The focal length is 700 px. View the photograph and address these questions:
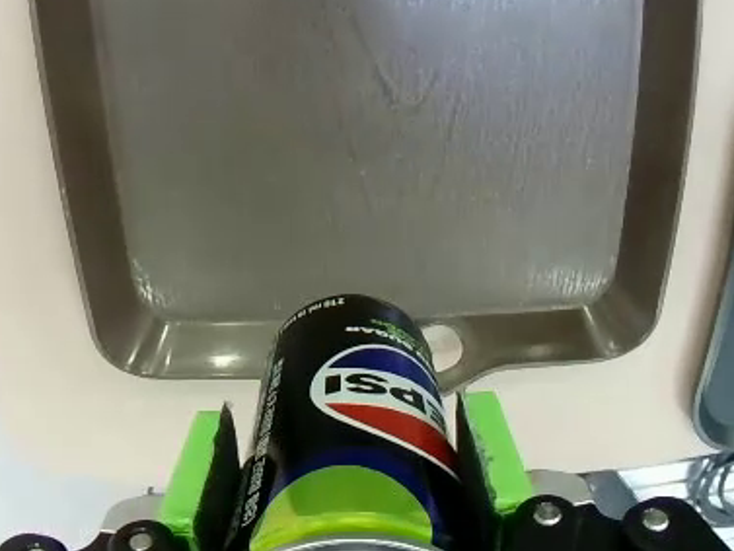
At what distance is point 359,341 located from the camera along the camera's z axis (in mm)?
157

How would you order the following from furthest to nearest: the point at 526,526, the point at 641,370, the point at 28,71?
the point at 641,370 > the point at 28,71 > the point at 526,526

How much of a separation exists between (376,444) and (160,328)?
0.260 metres

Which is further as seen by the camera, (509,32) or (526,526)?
(509,32)

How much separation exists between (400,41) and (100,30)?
134 mm

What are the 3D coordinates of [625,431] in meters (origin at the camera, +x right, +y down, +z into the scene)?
(0.164, 0.099, 0.419)

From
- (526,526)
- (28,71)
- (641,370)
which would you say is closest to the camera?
(526,526)

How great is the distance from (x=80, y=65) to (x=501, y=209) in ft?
0.684

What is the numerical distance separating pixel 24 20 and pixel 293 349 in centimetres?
22.6

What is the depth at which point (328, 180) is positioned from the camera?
32.5 centimetres

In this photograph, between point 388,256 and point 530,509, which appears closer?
point 530,509

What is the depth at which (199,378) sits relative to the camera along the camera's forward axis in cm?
35.2

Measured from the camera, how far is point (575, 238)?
0.348 meters

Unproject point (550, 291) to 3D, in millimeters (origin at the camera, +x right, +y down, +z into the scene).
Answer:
(97, 9, 362)

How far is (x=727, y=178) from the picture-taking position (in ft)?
1.110

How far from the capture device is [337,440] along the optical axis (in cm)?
12.3

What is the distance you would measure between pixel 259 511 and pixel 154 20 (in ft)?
0.786

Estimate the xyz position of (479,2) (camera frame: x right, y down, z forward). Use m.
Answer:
(0.050, -0.118, 0.288)

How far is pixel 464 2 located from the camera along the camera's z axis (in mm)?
288

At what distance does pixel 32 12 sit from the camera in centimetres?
25.6

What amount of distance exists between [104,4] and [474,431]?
250 millimetres

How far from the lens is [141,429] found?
1.302 feet
